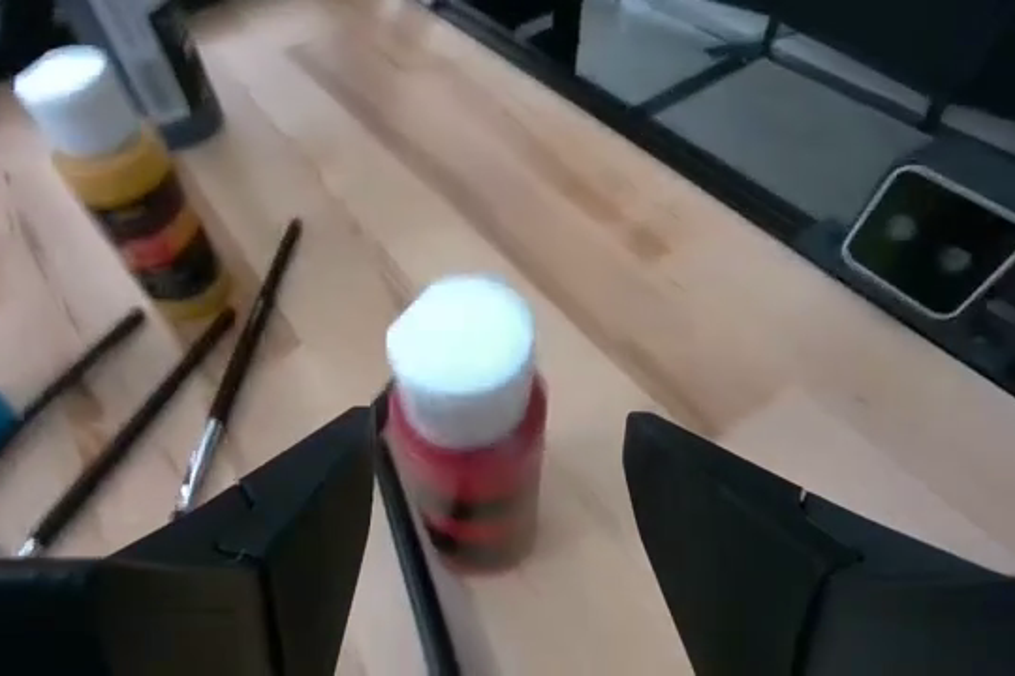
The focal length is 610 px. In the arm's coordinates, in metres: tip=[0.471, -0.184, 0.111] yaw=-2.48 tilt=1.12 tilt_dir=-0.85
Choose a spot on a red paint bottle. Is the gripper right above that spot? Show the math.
Red paint bottle: at (465, 468)
Where the gripper would land: (521, 626)
Error right in the picture: about -0.008 m
Error up in the picture: about 0.006 m
Picture right, in the arm's axes = (cos(yaw), sin(yaw)) = (cos(-2.48), sin(-2.48)) = (-0.789, -0.614)
Picture up, in the arm's axes = (-sin(yaw), cos(yaw)) = (0.614, -0.789)
Move = error right * picture right + error up * picture up = -0.008 * (-0.789, -0.614) + 0.006 * (0.614, -0.789) = (0.010, 0.000) m
Goal = tip + move = (0.471, -0.184) + (0.010, 0.000) = (0.481, -0.184) m
Length of the move = sqrt(0.010^2 + 0.000^2) = 0.010 m
Lined up (within 0.02 m)? 0.010 < 0.02, so yes
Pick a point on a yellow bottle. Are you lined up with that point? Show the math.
Yellow bottle: at (126, 188)
Where the gripper would land: (521, 626)
Error right in the picture: about -0.120 m
Error up in the picture: about 0.116 m
Picture right, in the arm's axes = (cos(yaw), sin(yaw)) = (cos(-2.48), sin(-2.48)) = (-0.789, -0.614)
Picture up, in the arm's axes = (-sin(yaw), cos(yaw)) = (0.614, -0.789)
Move = error right * picture right + error up * picture up = -0.120 * (-0.789, -0.614) + 0.116 * (0.614, -0.789) = (0.166, -0.018) m
Goal = tip + move = (0.471, -0.184) + (0.166, -0.018) = (0.637, -0.202) m
Length of the move = sqrt(0.166^2 + (-0.018)^2) = 0.167 m
Lined up (within 0.02 m)? 0.167 >= 0.02, so no
